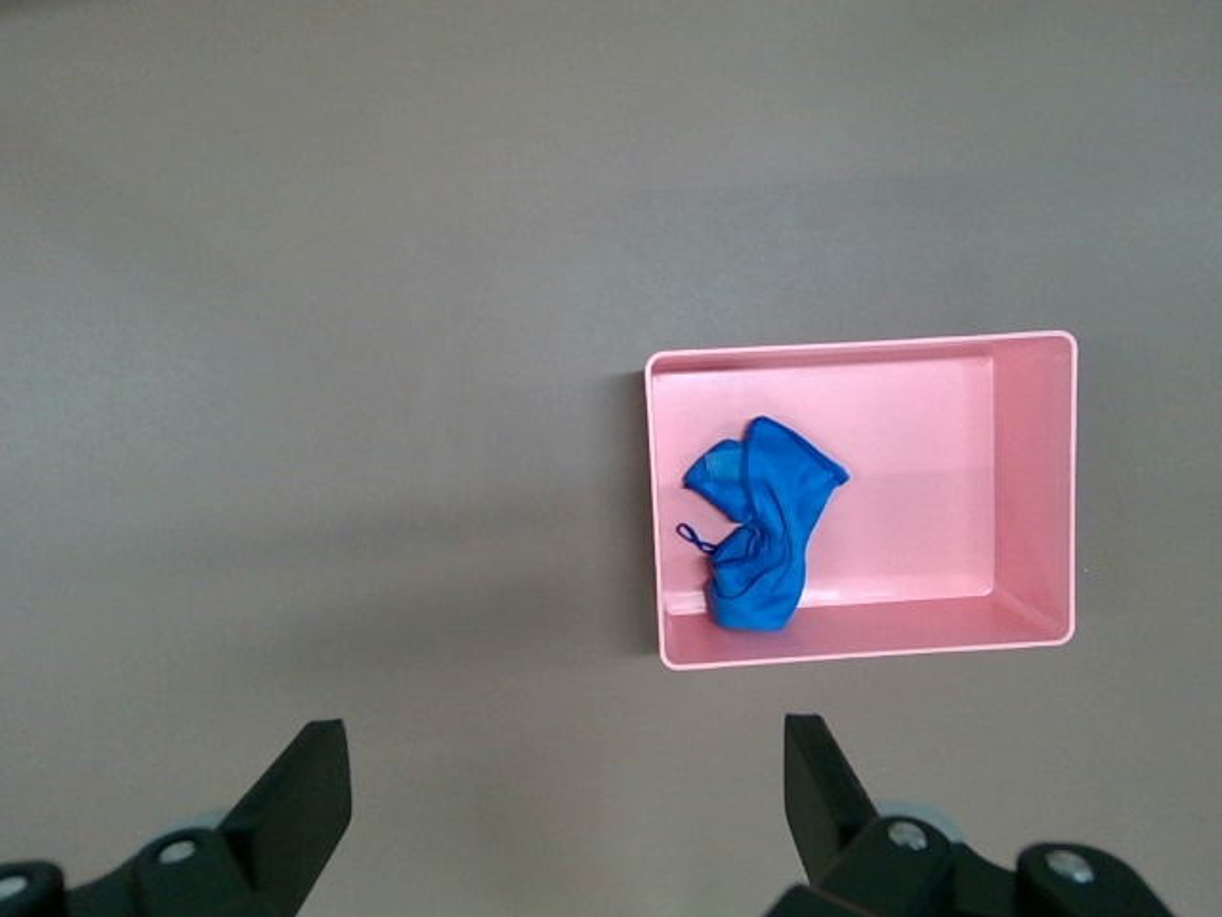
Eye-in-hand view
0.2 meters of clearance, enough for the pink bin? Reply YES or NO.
NO
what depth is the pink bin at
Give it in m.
0.655 meters, roughly.
